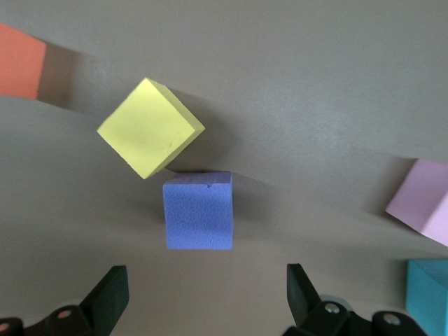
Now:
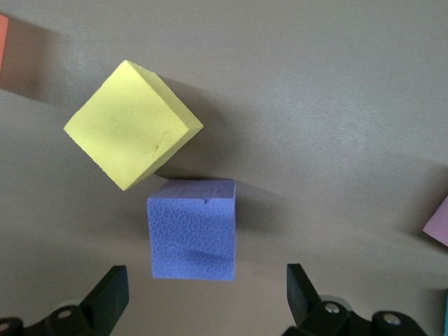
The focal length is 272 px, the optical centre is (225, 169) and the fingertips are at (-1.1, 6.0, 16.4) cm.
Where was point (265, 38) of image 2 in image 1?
[254, 57]
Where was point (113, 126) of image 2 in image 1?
[136, 128]
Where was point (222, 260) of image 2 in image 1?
[222, 233]
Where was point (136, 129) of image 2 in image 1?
[154, 130]
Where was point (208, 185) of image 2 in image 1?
[210, 175]
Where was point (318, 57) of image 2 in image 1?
[296, 71]
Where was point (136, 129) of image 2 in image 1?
[154, 131]
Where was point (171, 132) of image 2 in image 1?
[181, 133]
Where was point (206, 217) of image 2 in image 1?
[209, 198]
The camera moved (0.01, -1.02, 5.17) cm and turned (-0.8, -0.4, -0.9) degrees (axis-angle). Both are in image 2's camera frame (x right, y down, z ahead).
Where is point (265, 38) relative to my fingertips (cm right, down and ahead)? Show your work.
Match in image 1: (254, 57)
Lens distortion: small
Without the rotation = (254, 57) rotated by (0.8, 0.4, 0.9) degrees = (258, 53)
Parallax in y = 53 - 38 = 15 px
Pixels from centre = 53 - 169 = -116 px
Depth = (focal length * move down - pixels from centre * move ahead) / parallax = (272 * (-1.02) - (-116) * 5.17) / 15 = (-277.44 - (-599.72)) / 15 = 322.28 / 15 = 21.5 cm
Right of the camera = (x - centre x) * depth / focal length = (265 - 225) * 21.5 / 272 = 3.2 cm
Down from the camera = (y - centre y) * depth / focal length = (38 - 169) * 21.5 / 272 = -10.4 cm
From the fingertips = (right, down, depth) - fingertips = (3.2, -10.4, 21.5) - (-1.1, 6.0, 16.4) = (4.3, -16.4, 5.1) cm
Between the fingers? no
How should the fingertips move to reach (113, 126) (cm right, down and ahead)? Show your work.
Match in image 1: (136, 128)
Lens distortion: small
Without the rotation = (136, 128) rotated by (0.8, 0.4, 0.9) degrees = (139, 123)
Parallax in x = 139 - 113 = 26 px
Pixels from centre = 139 - 225 = -86 px
Depth = (focal length * move right - pixels from centre * move ahead) / parallax = (272 * 0.01 - (-86) * 5.17) / 26 = (2.72 - (-444.62)) / 26 = 447.34 / 26 = 17.2 cm
Right of the camera = (x - centre x) * depth / focal length = (113 - 225) * 17.2 / 272 = -7.1 cm
Down from the camera = (y - centre y) * depth / focal length = (126 - 169) * 17.2 / 272 = -2.7 cm
From the fingertips = (right, down, depth) - fingertips = (-7.1, -2.7, 17.2) - (-1.1, 6.0, 16.4) = (-6.0, -8.7, 0.8) cm
Between the fingers? no
